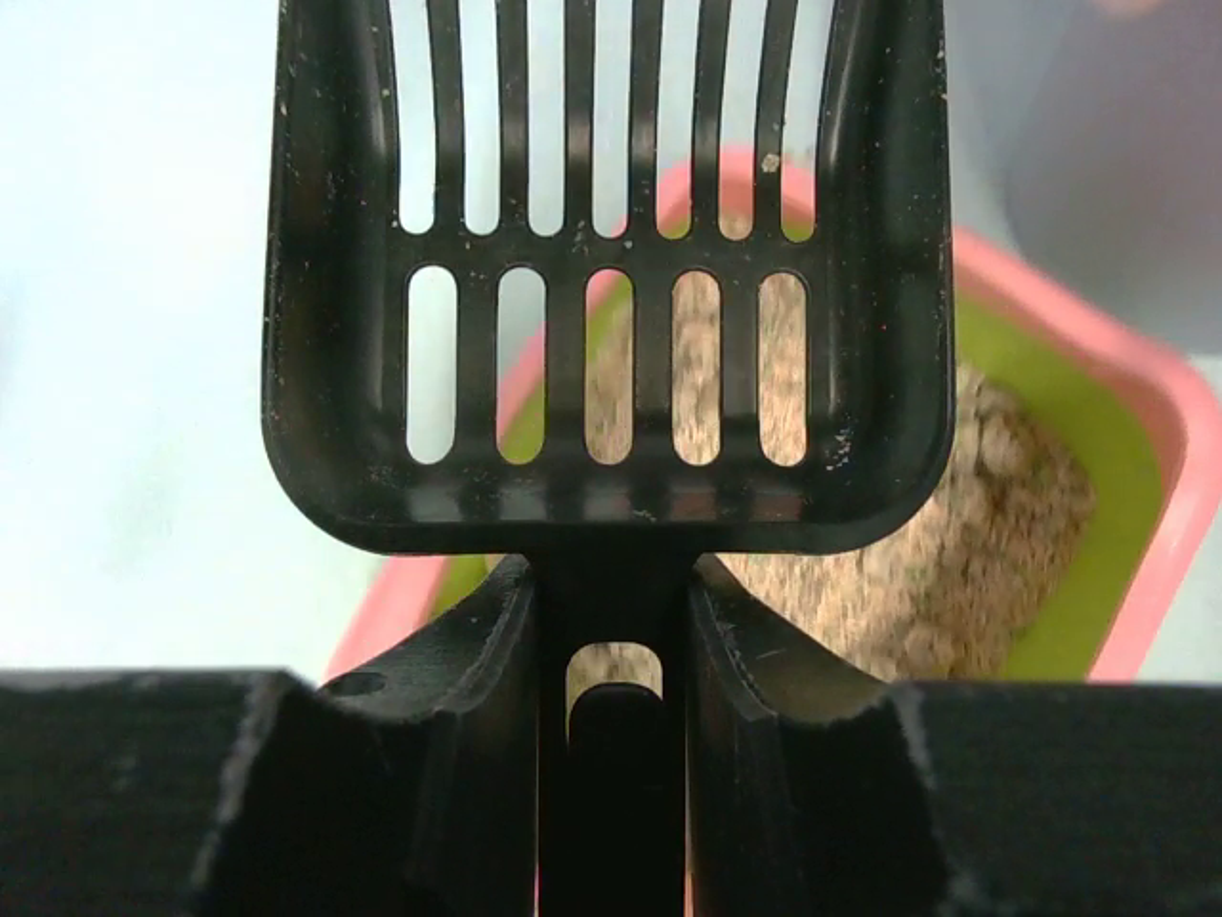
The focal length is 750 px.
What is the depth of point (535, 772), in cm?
11.1
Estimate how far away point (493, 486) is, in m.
0.129
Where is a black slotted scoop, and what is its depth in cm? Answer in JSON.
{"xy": [613, 535], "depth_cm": 11.3}
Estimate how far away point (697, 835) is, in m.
0.094
